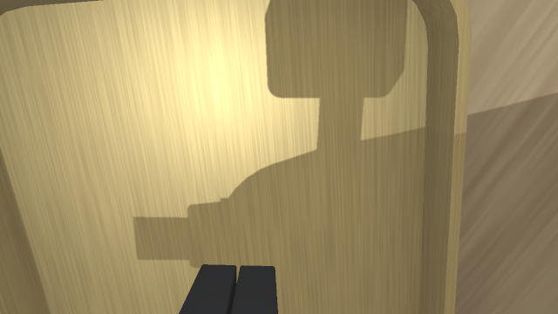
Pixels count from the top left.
[request] how far forward along the approach axis is the tray at (232, 152) relative to the finger tips
(a) 3 centimetres
(b) 5 centimetres
[reply] (b) 5 centimetres
[request] If the end effector should aim straight at the tray at (232, 152), what in-plane move is needed?
(a) left by 1 centimetre; down by 3 centimetres
(b) left by 1 centimetre; up by 3 centimetres
[reply] (b) left by 1 centimetre; up by 3 centimetres
[request] fingertips to the spot at (308, 125), forward component along the gripper's pointing direction only?
(a) 8 centimetres
(b) 5 centimetres
[reply] (b) 5 centimetres
[request] how far left-right is the spot at (308, 125) relative to the hand
(a) left by 2 centimetres
(b) right by 2 centimetres
[reply] (b) right by 2 centimetres
[request] how much sideways and how much vertical for the gripper to target the spot at (302, 160)
(a) left by 2 centimetres; down by 3 centimetres
(b) left by 2 centimetres; up by 3 centimetres
(c) right by 2 centimetres; up by 3 centimetres
(d) right by 2 centimetres; down by 3 centimetres
[reply] (c) right by 2 centimetres; up by 3 centimetres
[request] how far left-right is the spot at (425, 158) relative to the hand
(a) left by 7 centimetres
(b) right by 7 centimetres
[reply] (b) right by 7 centimetres
[request] What is the depth value of the spot at (302, 160)?
(a) 13 centimetres
(b) 23 centimetres
(c) 38 centimetres
[reply] (a) 13 centimetres
